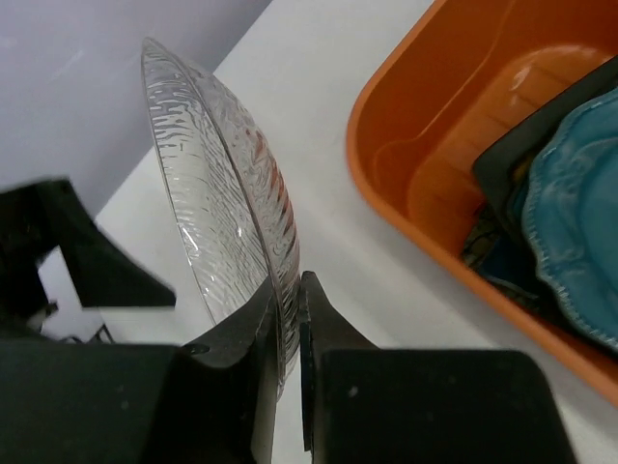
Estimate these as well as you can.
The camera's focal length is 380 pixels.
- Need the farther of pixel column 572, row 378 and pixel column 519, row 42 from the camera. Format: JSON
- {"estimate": "pixel column 519, row 42"}
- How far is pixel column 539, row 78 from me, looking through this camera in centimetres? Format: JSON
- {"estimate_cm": 36.5}
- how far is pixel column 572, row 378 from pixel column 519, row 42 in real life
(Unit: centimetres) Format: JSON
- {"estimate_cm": 40.4}
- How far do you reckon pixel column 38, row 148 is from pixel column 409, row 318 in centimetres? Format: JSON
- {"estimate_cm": 55.5}
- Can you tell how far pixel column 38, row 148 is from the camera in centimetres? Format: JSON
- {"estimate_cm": 53.6}
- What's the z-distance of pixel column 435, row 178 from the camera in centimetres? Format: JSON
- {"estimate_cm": 38.6}
